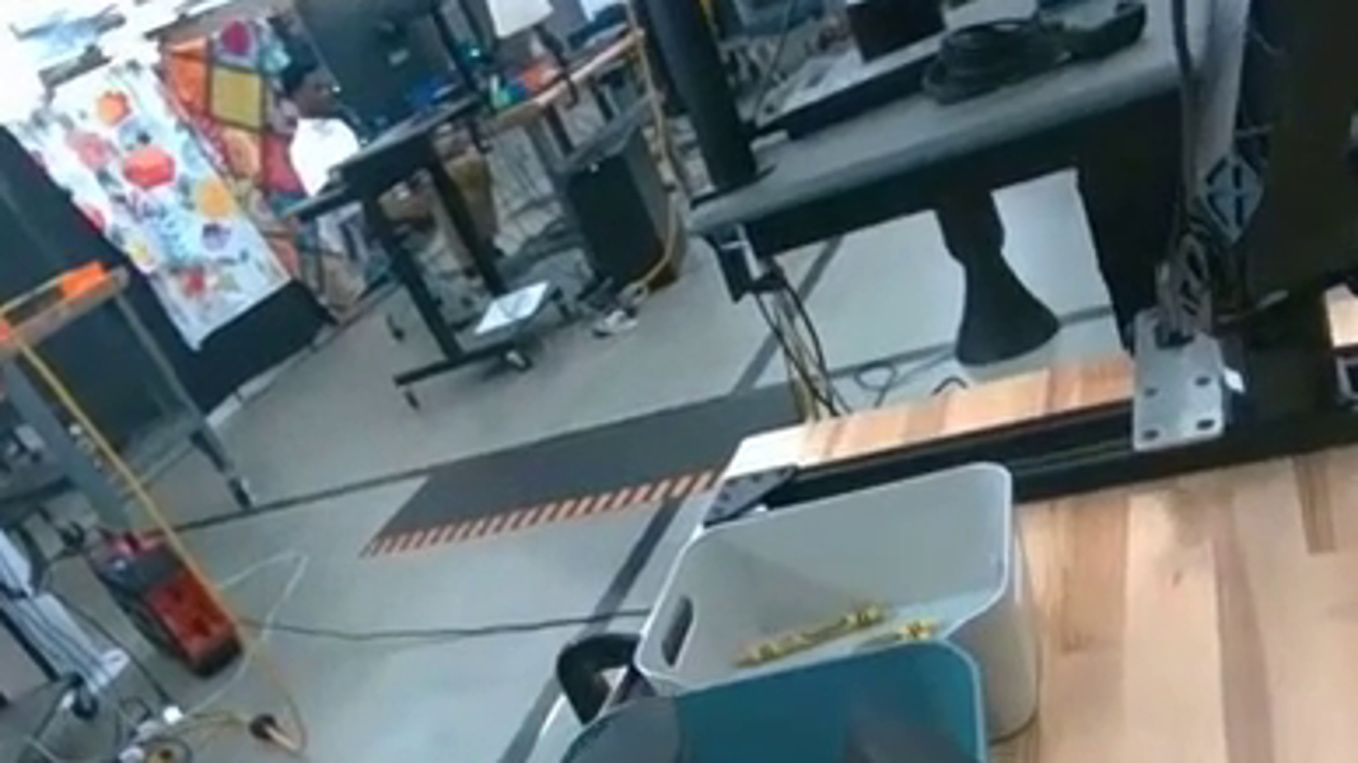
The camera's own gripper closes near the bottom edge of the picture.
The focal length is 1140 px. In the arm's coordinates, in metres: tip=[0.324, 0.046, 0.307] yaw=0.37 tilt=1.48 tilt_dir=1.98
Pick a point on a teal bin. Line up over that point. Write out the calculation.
Teal bin: pixel (764, 722)
Spot straight below the gripper: below the picture
Error right in the picture ≈ -0.057 m
Error up in the picture ≈ 0.365 m
Picture right, in the arm's axes = (cos(yaw), sin(yaw)) = (cos(0.37), sin(0.37)) = (0.932, 0.362)
Picture up, in the arm's axes = (-sin(yaw), cos(yaw)) = (-0.362, 0.932)
Move = error right × picture right + error up × picture up = -0.057 × (0.932, 0.362) + 0.365 × (-0.362, 0.932) = (-0.185, 0.320) m
Goal = tip + move = (0.324, 0.046) + (-0.185, 0.320) = (0.139, 0.366) m
Length of the move = √((-0.185)² + 0.320²) = 0.370 m
Lined up before moving (within 0.02 m)? 0.370 ≥ 0.02, so no
